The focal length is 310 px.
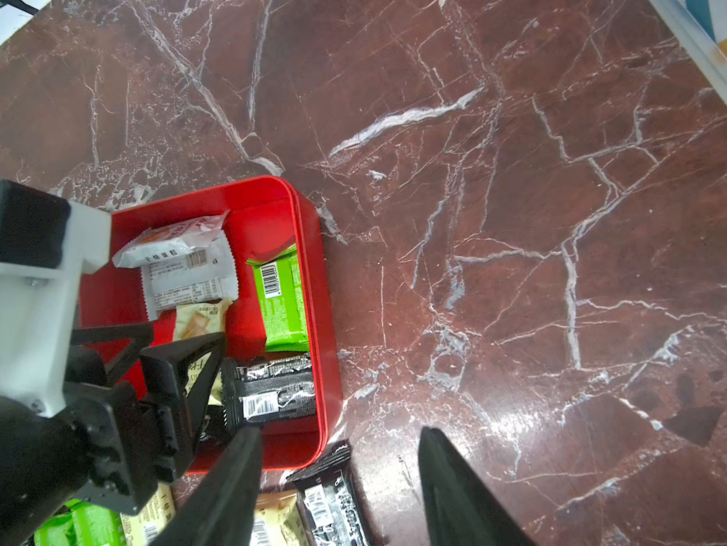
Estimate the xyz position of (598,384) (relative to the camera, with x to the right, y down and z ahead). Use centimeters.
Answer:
(16.3, 7.3, 23.1)

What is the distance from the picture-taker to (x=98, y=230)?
0.472 ft

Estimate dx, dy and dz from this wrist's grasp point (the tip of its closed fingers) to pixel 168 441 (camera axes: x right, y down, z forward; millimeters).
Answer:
(-96, 34, 60)

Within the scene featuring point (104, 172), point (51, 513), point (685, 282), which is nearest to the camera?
point (51, 513)

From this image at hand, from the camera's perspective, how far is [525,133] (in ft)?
0.805

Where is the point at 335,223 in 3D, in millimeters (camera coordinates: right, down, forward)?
(-25, -40, 260)

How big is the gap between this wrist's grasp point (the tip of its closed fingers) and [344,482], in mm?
170

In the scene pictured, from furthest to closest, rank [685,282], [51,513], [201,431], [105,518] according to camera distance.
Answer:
[105,518], [685,282], [201,431], [51,513]

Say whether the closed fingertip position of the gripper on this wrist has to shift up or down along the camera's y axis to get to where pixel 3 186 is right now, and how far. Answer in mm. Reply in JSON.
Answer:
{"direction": "up", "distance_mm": 82}

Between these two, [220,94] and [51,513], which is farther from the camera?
[220,94]

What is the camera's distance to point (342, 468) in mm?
238

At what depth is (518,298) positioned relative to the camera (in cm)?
24.0

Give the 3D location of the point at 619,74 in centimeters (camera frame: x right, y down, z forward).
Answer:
(18.6, -13.6, 24.0)

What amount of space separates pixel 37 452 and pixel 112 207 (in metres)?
0.248

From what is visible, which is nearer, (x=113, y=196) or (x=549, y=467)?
(x=549, y=467)

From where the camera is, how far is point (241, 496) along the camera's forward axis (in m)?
0.075

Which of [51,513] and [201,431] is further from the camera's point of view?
[201,431]

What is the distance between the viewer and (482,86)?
0.825 ft

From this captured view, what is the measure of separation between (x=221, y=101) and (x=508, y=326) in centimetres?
31.1

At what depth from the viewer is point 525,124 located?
0.246 meters

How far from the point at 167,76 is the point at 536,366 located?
0.410 meters

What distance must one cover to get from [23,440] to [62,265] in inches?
2.70

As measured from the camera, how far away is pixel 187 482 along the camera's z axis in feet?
0.873

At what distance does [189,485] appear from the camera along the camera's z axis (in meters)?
0.266

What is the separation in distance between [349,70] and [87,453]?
0.991 feet

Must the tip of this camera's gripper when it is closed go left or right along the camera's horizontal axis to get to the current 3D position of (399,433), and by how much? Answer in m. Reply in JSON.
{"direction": "right", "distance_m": 0.034}

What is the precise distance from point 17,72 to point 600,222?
0.604m
